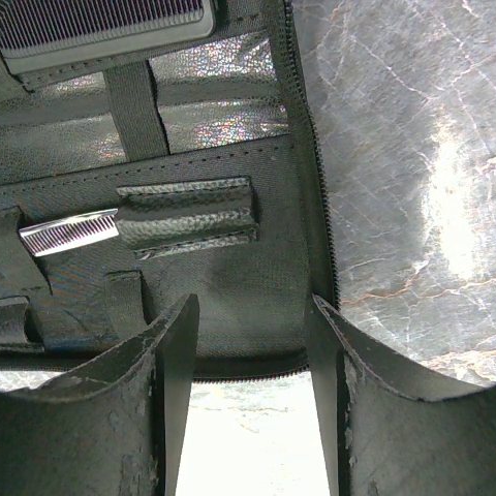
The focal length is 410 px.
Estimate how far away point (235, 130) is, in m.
0.136
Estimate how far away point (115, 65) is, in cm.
13.5
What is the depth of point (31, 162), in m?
0.162
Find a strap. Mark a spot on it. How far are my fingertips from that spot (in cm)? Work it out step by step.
Where the fingertips would meet: at (252, 305), depth: about 14.9 cm
Strap: at (129, 83), depth: about 13.7 cm
Forward = object depth - fingertip depth = 13.7 - 14.9 = -1.2 cm
Right of the fingertips: about -4.2 cm
Down from the fingertips: about -7.7 cm
Total distance = sqrt(forward^2 + right^2 + down^2) = sqrt((-1.2)^2 + (-4.2)^2 + (-7.7)^2) = 8.9 cm
